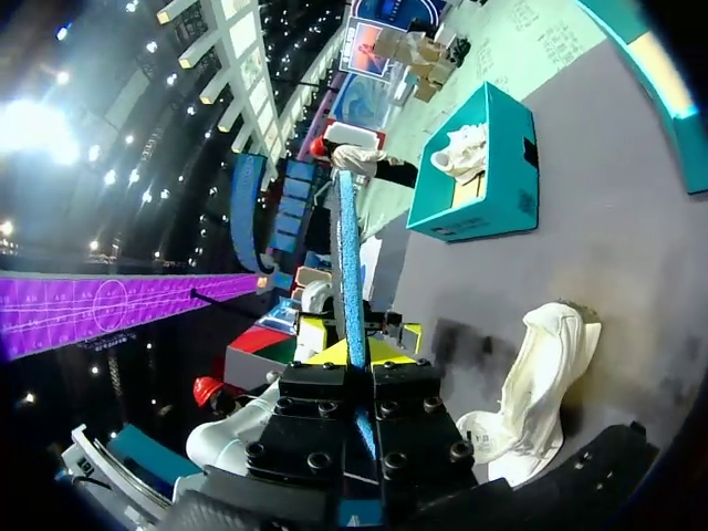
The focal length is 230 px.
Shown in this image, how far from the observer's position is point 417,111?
4465 mm

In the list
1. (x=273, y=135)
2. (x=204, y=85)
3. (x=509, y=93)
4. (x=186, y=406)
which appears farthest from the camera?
(x=273, y=135)

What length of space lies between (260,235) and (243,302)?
2.484 metres

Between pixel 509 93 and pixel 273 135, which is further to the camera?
pixel 273 135

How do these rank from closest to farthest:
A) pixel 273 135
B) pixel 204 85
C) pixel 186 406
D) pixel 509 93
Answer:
pixel 509 93 → pixel 204 85 → pixel 186 406 → pixel 273 135

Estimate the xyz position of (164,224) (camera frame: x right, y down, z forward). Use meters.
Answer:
(-5.386, -0.844, 4.792)

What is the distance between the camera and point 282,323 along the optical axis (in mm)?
7021

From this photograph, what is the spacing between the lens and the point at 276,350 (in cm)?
513.3

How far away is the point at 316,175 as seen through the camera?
772.9cm

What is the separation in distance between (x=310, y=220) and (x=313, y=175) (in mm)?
1712

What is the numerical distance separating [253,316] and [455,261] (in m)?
8.154

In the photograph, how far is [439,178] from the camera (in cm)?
70.1

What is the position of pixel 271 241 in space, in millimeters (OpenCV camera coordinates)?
(-3044, -448, 7759)

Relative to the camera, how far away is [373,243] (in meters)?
5.200

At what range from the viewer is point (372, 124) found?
7.125 m

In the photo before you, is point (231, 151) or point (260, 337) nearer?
point (260, 337)

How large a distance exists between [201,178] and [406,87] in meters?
6.390

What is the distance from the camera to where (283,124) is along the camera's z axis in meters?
7.484

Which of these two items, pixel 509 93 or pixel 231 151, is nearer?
pixel 509 93

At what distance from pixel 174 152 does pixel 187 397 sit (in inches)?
296.05

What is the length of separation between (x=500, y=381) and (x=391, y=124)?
8.043 meters

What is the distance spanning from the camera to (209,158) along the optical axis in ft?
18.654

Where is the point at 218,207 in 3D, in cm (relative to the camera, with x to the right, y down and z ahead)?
(-488.0, -163.6, 698.7)
